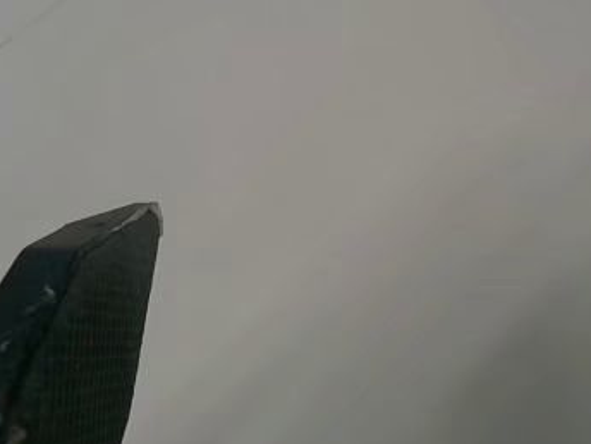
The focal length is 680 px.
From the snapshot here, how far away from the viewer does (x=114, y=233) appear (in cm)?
8.3

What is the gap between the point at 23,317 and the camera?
6.7 cm

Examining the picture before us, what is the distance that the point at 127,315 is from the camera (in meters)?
0.088

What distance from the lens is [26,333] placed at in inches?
2.58

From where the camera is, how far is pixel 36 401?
0.211 ft

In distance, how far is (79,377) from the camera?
0.073 metres

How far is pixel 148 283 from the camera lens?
98mm
